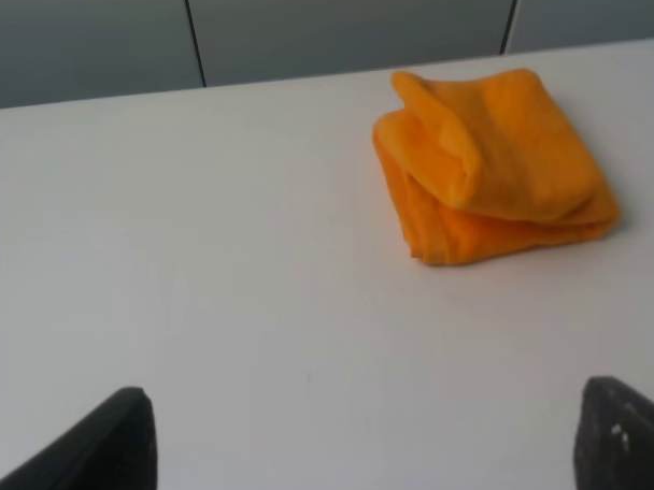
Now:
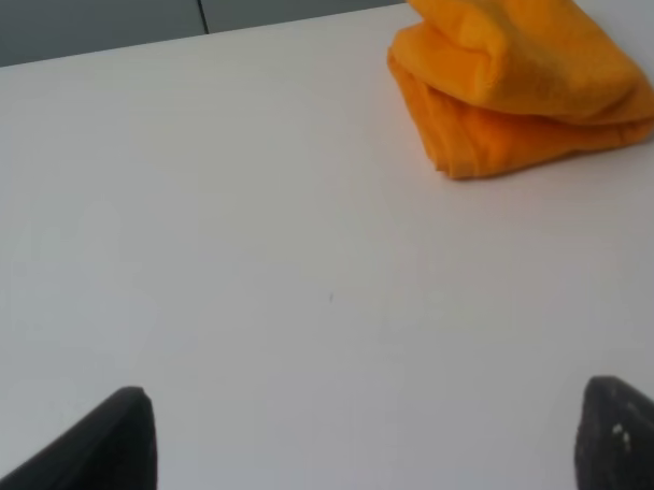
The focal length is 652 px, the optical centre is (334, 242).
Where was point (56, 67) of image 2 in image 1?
[58, 119]
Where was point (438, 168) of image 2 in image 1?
[413, 254]
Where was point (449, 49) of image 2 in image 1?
[429, 148]
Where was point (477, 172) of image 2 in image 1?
[448, 260]
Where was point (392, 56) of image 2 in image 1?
[376, 135]
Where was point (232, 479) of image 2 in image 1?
out of view
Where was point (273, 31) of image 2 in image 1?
[267, 93]
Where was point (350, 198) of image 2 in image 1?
[331, 279]
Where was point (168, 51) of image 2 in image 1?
[166, 108]
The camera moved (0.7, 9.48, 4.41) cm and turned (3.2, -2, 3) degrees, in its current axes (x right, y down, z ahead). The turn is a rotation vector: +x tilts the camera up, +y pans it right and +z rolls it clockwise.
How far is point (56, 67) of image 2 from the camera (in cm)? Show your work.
In image 1: (58, 119)
Lens distortion: small
Without the rotation = (58, 119) rotated by (-3.2, 2, -3) degrees = (82, 171)
Disparity in y = 171 - 67 = 104 px
Pixels from centre = 171 - 242 = -71 px
Depth = (focal length * move down - pixels from centre * move ahead) / disparity = (652 * 9.48 - (-71) * 4.41) / 104 = (6180.96 - (-313.11)) / 104 = 6494.07 / 104 = 62.4 cm
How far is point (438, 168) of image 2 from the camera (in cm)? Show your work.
In image 1: (413, 254)
Lens distortion: small
Without the rotation = (413, 254) rotated by (-3.2, 2, -3) degrees = (438, 286)
Disparity in y = 286 - 168 = 118 px
Pixels from centre = 286 - 242 = 44 px
Depth = (focal length * move down - pixels from centre * move ahead) / disparity = (652 * 9.48 - 44 * 4.41) / 118 = (6180.96 - 194.04) / 118 = 5986.92 / 118 = 50.7 cm
